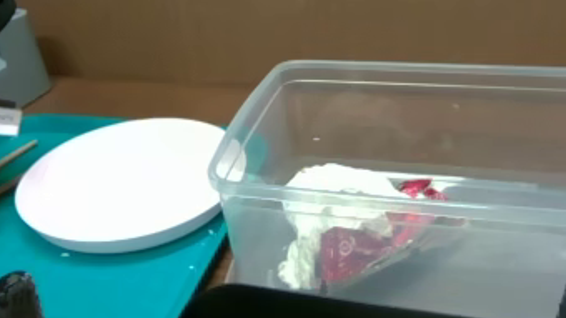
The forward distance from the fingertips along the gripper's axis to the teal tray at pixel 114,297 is 195 mm.
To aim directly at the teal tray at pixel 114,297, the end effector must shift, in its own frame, down.
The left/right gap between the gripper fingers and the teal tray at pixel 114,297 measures 121 mm to the left.
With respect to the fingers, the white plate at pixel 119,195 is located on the left.
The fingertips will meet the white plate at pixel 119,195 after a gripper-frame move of 149 mm to the left, 184 mm down and 303 mm forward.
